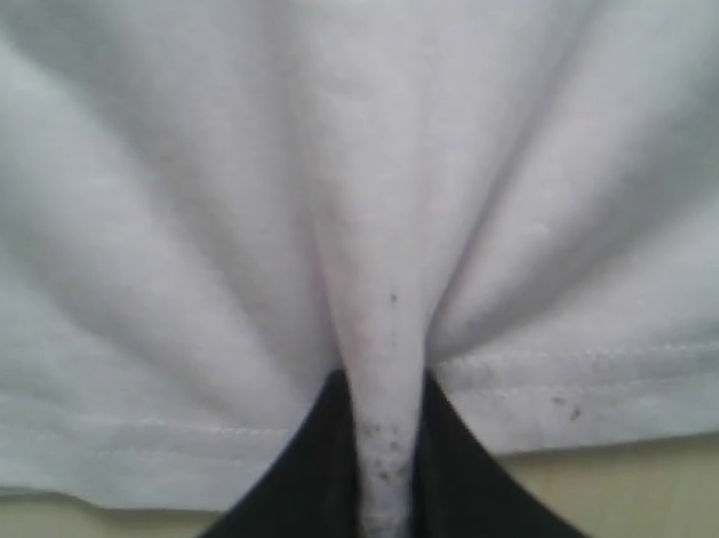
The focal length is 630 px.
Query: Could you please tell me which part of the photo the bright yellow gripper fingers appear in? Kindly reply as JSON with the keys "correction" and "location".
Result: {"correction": "the gripper fingers are black, not bright yellow", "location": "bottom centre"}
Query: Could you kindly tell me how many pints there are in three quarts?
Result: Six pints
Query: Guess how far the spot at pixel 94,474 is from the lens.
Result: 12.5 cm.
Query: Camera-to-hem at 634,363 range?
Result: 11.7 cm.
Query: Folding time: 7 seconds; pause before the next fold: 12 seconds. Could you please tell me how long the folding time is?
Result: The folding time is 7 seconds.
Query: Am I right that the spot at pixel 220,440 is closer to the camera than the spot at pixel 258,525, or not?
Result: No.
Query: From where this photo was taken, how far away is the spot at pixel 150,390?
Result: 12.3 cm.
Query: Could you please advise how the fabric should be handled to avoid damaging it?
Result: Grip it gently and avoid tugging.
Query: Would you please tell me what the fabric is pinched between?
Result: The fabric is pinched between the gripper's two fingers.
